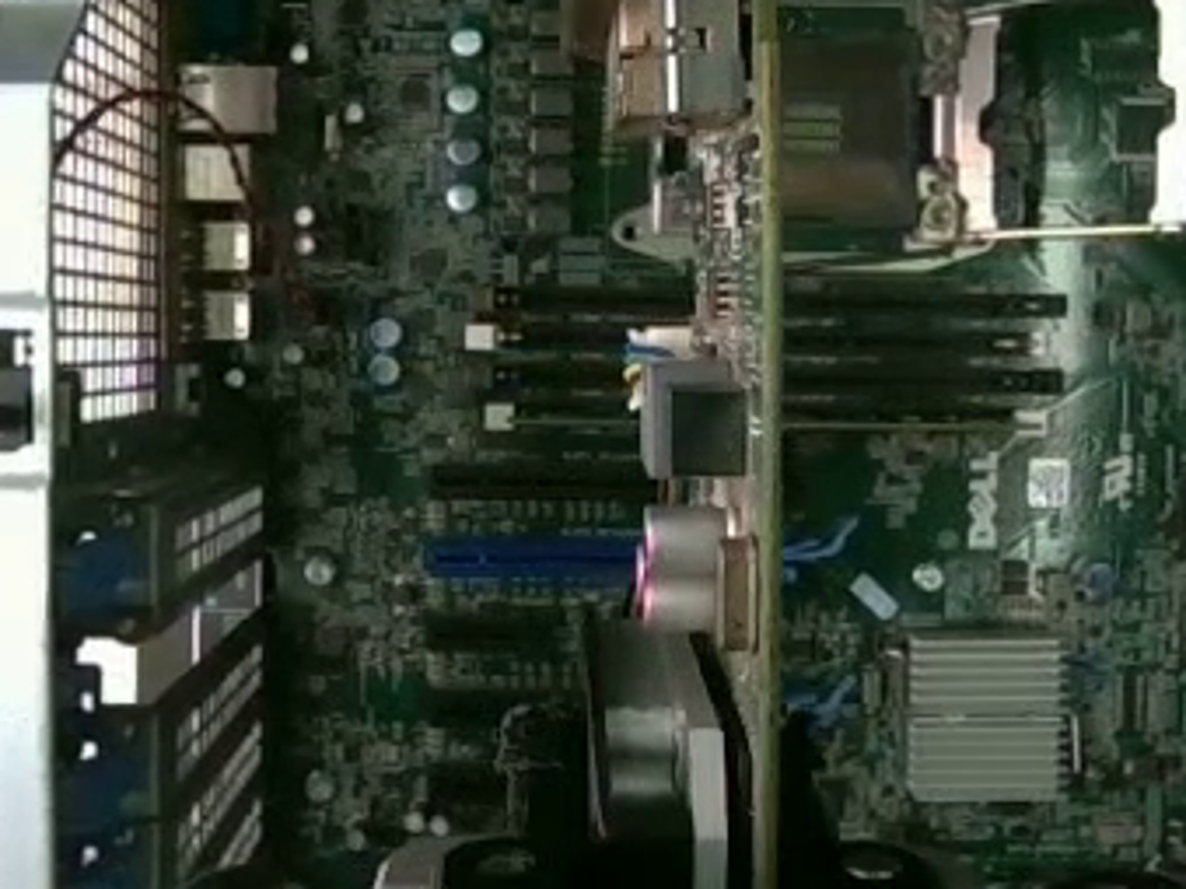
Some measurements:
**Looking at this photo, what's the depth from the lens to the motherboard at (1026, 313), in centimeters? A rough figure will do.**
Roughly 37 centimeters from the viewpoint.

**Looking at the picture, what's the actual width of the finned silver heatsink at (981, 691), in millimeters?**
It's about 42 millimeters across.

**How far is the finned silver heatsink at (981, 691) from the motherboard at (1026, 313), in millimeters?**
Best guess: 103 millimeters.

